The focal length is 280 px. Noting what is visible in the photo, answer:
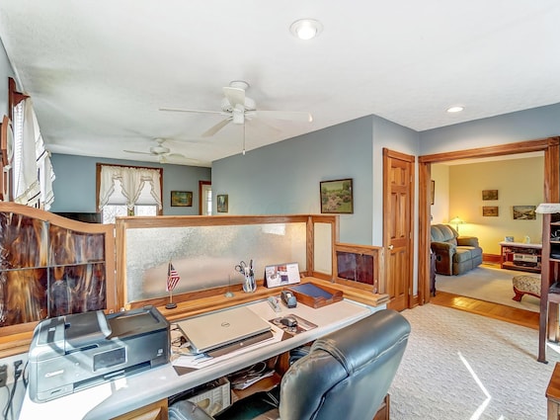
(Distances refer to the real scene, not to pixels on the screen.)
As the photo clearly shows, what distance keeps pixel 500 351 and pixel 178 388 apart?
3.15 meters

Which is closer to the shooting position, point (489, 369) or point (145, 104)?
point (489, 369)

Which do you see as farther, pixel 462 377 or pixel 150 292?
pixel 462 377

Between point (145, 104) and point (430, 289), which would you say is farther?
point (430, 289)

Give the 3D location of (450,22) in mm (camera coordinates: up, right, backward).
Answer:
(1179, 1077, -1740)

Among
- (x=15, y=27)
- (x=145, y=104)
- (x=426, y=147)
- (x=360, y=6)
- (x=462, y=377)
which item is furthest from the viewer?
(x=426, y=147)

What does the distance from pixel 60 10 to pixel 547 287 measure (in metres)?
4.42

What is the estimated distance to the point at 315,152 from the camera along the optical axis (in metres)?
4.35

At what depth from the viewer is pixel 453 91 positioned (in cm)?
275

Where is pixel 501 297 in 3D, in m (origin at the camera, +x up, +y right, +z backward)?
(-1.36, 3.44, -4.26)

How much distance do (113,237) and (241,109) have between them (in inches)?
62.2

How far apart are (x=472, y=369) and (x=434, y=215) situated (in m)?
5.32

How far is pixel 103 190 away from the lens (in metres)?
6.65

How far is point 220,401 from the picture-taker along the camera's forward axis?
1.57 metres

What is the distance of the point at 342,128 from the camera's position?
12.8 feet

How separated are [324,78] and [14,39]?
7.52 feet

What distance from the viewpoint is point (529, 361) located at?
2569 mm

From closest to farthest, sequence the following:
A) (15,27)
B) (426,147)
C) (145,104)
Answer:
(15,27)
(145,104)
(426,147)

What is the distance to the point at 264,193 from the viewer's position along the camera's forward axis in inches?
217

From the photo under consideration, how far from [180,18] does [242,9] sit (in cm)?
40

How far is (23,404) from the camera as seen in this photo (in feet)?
3.50

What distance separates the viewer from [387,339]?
0.92m

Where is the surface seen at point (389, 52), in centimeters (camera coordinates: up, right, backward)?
(118, 83, -210)
